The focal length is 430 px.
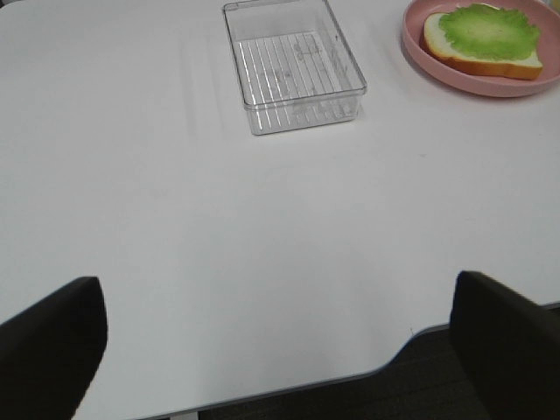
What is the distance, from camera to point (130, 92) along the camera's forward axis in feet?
1.715

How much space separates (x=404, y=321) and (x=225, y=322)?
14.7cm

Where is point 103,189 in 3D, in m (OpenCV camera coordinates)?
(-0.176, -0.002, 0.439)

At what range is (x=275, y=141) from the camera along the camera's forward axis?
47.4 centimetres

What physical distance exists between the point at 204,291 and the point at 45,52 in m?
0.412

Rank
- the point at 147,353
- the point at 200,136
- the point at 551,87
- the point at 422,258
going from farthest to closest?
the point at 551,87, the point at 200,136, the point at 422,258, the point at 147,353

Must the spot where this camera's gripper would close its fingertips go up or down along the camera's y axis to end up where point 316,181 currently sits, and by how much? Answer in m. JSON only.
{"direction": "up", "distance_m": 0.041}

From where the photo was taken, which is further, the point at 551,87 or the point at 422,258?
the point at 551,87

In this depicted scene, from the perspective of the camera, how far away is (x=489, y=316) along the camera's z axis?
10.3 cm

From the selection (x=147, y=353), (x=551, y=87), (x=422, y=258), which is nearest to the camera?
(x=147, y=353)

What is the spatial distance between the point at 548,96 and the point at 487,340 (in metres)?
0.500

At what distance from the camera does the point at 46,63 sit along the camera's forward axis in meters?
0.557

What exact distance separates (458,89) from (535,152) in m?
0.115

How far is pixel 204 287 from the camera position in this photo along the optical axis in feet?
1.232

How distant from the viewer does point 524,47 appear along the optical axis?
20.16 inches

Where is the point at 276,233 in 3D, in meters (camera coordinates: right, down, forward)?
(-0.001, 0.040, 0.406)

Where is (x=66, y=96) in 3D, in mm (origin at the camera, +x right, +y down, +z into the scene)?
(-253, -113, 520)

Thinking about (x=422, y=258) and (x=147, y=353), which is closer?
(x=147, y=353)

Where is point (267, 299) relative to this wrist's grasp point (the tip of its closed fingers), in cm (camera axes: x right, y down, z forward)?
(-0.9, 6.1, 24.7)

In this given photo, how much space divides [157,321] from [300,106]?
0.829 feet

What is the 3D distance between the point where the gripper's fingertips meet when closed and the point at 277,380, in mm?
237

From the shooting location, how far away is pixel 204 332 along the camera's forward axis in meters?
0.353

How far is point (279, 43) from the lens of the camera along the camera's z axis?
0.578 metres

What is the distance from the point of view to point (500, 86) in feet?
1.582

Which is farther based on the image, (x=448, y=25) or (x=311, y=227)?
(x=448, y=25)

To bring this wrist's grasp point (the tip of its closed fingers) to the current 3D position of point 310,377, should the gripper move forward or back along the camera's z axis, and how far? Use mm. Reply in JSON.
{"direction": "forward", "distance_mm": 210}

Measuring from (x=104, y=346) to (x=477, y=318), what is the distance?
9.8 centimetres
